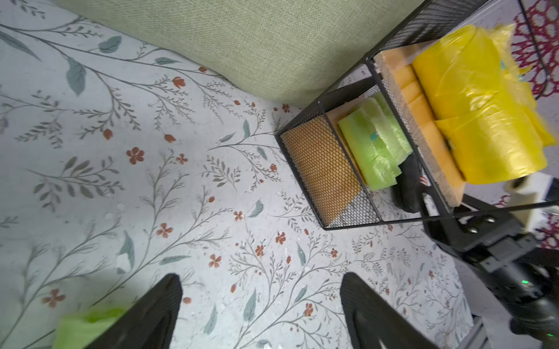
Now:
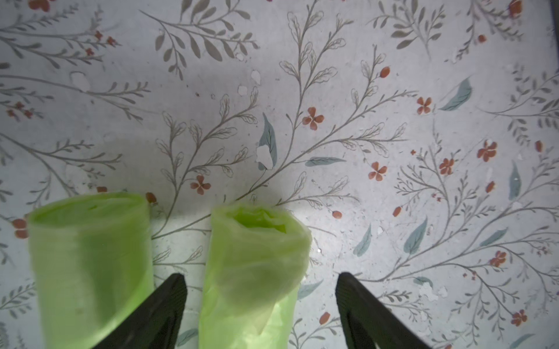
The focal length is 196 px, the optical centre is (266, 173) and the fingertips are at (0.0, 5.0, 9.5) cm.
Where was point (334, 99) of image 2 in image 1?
[179, 217]
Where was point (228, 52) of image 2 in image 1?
[99, 192]
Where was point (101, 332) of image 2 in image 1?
out of view
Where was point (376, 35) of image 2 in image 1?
[203, 180]
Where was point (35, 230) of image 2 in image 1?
out of view
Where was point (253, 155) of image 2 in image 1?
[113, 262]
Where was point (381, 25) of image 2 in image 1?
[206, 175]
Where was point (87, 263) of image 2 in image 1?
out of view
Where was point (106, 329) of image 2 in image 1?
out of view
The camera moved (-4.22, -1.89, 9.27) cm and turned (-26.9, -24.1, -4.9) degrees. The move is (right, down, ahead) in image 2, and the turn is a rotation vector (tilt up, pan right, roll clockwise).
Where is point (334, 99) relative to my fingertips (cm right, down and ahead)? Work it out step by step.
In image 1: (179, 217)
Lens distortion: small
Corrected for the turn = (179, 217) rotated by (26.9, 24.1, 4.9) degrees = (268, 119)
Parallax in x = 268 - 334 = -66 px
Pixels from centre = 268 - 266 = 2 px
Depth = (focal length × move right - pixels from centre × move ahead) / parallax = (196 × (-4.22) - 2 × 9.27) / (-66) = (-827.12 - 18.54) / (-66) = -845.66 / (-66) = 12.8 cm
Right of the camera ≈ 4.5 cm
Down from the camera ≈ -4.5 cm
From the fingertips = (right, down, depth) - fingertips = (4.5, -4.5, 12.8) - (0.0, 5.0, 9.5) = (4.5, -9.5, 3.3) cm
Between the fingers? no
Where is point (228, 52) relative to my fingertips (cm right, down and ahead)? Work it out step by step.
In image 1: (99, 192)
Lens distortion: small, but non-square pixels can throw off triangulation
Estimated depth ≈ 11.9 cm
Right of the camera ≈ -2.3 cm
Down from the camera ≈ -6.9 cm
From the fingertips = (right, down, depth) - fingertips = (-2.3, -6.9, 11.9) - (0.0, 5.0, 9.5) = (-2.3, -11.9, 2.4) cm
Between the fingers? no
